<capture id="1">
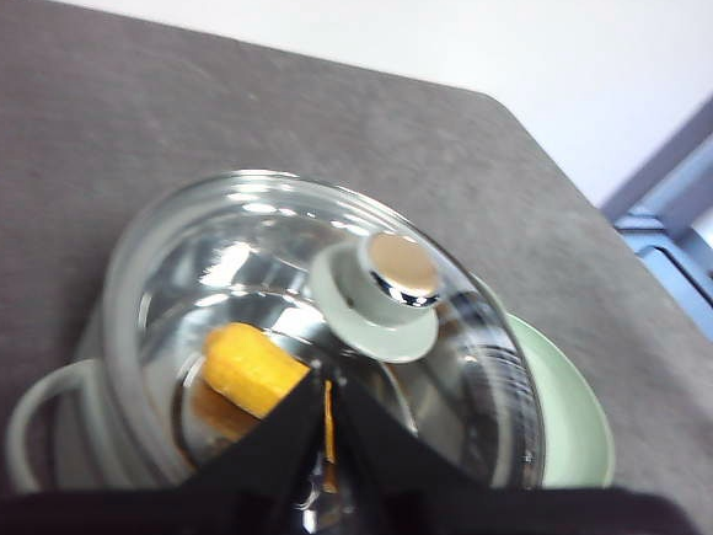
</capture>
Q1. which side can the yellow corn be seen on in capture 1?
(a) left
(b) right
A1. (a) left

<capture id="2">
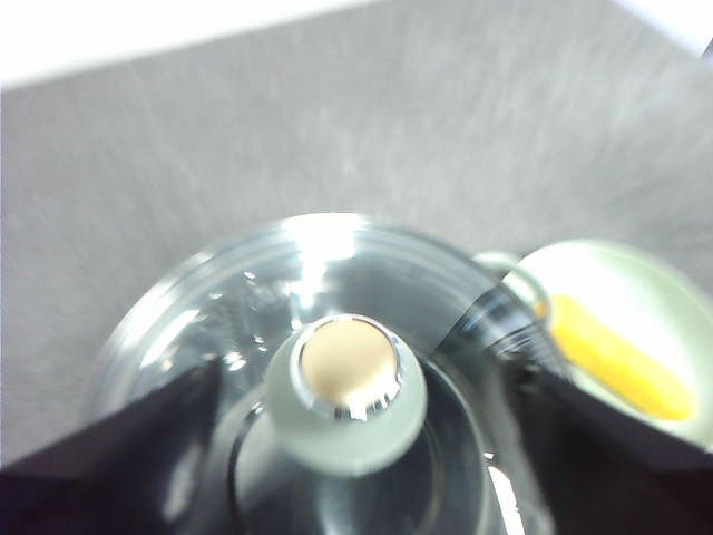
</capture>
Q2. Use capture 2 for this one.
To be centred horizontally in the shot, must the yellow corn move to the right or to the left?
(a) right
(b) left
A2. (b) left

